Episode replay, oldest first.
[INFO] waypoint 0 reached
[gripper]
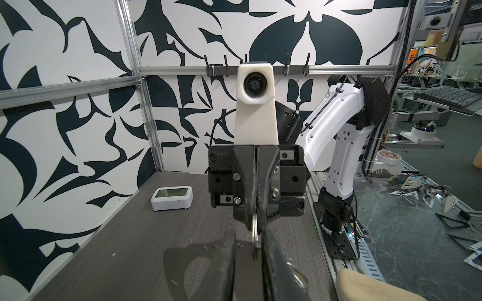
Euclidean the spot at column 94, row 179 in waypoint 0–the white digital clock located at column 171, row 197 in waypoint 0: 25.6 centimeters.
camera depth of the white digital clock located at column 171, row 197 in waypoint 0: 61.5 centimeters.
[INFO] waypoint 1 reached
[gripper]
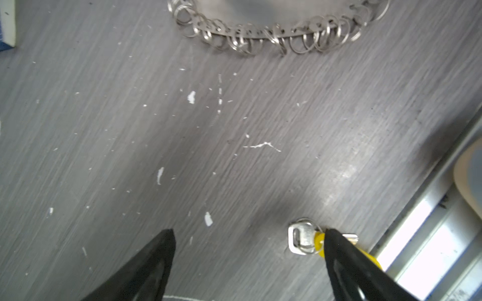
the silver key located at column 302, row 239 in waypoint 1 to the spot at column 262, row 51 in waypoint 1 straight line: 15.1 centimeters.
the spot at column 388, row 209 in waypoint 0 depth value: 61.5 centimeters.
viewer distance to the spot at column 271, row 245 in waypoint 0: 7.7 centimeters.
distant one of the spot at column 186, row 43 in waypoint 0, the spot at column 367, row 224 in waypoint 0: The spot at column 186, row 43 in waypoint 0.
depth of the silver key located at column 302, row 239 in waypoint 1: 13.6 centimeters.
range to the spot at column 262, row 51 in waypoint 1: 14.7 centimeters.
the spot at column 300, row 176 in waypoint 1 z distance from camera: 13.9 centimeters.
